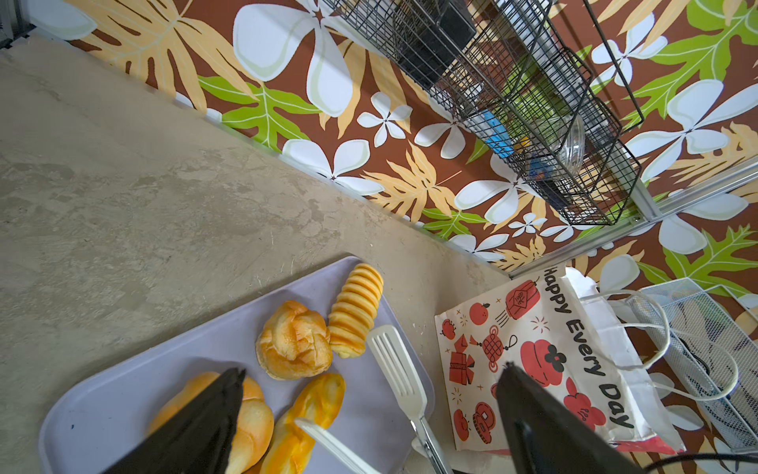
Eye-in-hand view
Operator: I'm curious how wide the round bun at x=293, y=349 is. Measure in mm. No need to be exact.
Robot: 84
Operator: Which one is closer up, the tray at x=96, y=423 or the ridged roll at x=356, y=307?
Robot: tray
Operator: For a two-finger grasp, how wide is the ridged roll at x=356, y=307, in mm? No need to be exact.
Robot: 63
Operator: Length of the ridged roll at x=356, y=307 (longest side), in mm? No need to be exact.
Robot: 142
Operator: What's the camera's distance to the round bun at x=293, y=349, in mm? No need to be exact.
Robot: 300
